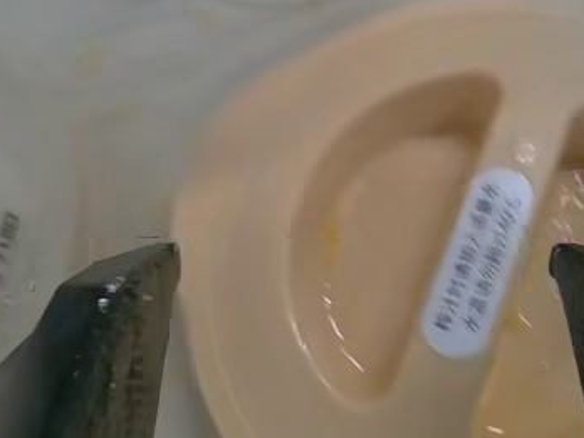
[request] How far is point column 217, row 4 beyond point column 450, row 20 as seen from the camera?
[reply] 4.6 centimeters
[request] Report the depth value at point column 484, row 375.
[reply] 11.2 centimeters
[request] Could you tell me how far apart point column 217, row 4 and point column 44, row 212 really are?
[reply] 7.7 centimeters
[request] What depth does the camera see point column 526, row 2 at?
[reply] 13.9 centimeters
[request] Estimate depth: point column 254, row 381.
[reply] 12.3 centimeters
[request] camera to point column 44, row 212 distance pls
[reply] 15.8 centimeters
[request] What depth would a depth sensor at the camera report for point column 526, row 267?
[reply] 12.0 centimeters
